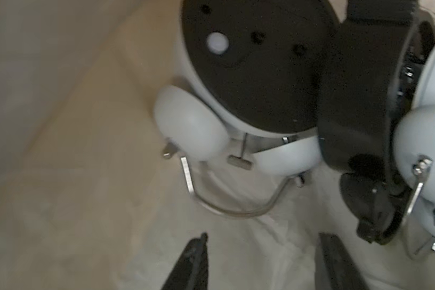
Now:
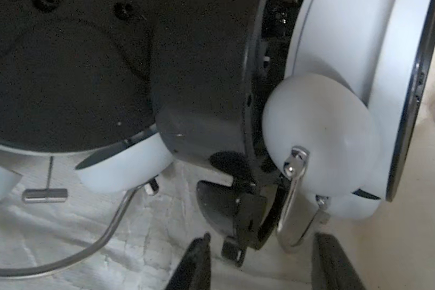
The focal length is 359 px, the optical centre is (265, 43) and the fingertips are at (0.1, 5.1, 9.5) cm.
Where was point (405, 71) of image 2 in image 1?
out of view
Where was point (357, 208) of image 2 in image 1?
out of view
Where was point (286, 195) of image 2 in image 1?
[408, 197]
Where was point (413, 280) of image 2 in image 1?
out of view
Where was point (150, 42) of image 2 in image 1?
[317, 71]
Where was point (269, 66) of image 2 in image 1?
[401, 99]
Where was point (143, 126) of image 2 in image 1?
[308, 126]
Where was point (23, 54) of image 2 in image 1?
[246, 66]
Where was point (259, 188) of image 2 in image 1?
[387, 187]
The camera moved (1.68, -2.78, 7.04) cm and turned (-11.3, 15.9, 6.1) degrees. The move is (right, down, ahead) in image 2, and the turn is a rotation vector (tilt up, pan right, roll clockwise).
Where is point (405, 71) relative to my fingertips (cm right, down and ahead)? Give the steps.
Same point in image 1: out of view, so can't triangulate
Depth by eye ≈ 13.3 cm
Right of the camera = (x - centre x) · depth / focal length = (405 - 265) · 13.3 / 359 = 5.2 cm
Down from the camera = (y - centre y) · depth / focal length = (71 - 43) · 13.3 / 359 = 1.0 cm
From the fingertips = (right, down, depth) - fingertips = (5.2, 1.0, 13.3) - (0.1, 5.1, 9.5) = (5.1, -4.1, 3.8) cm
Between the fingers? no
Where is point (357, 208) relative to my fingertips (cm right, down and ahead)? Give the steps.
Same point in image 1: out of view, so can't triangulate
Depth by eye ≈ 18.1 cm
Right of the camera ≈ 4.7 cm
Down from the camera ≈ 7.7 cm
From the fingertips = (right, down, depth) - fingertips = (4.7, 7.7, 18.1) - (0.1, 5.1, 9.5) = (4.6, 2.6, 8.6) cm
Between the fingers? no
